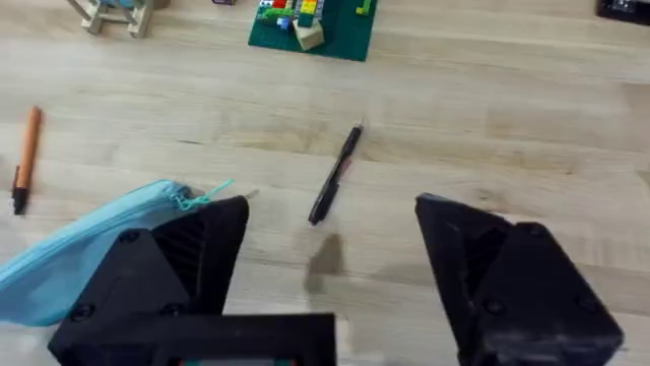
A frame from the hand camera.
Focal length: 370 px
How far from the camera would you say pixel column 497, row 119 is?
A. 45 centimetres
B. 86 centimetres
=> A
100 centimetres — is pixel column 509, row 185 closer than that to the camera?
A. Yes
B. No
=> A
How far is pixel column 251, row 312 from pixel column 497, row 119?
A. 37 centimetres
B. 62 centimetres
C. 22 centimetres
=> A
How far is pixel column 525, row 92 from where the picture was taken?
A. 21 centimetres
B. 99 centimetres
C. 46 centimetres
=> C
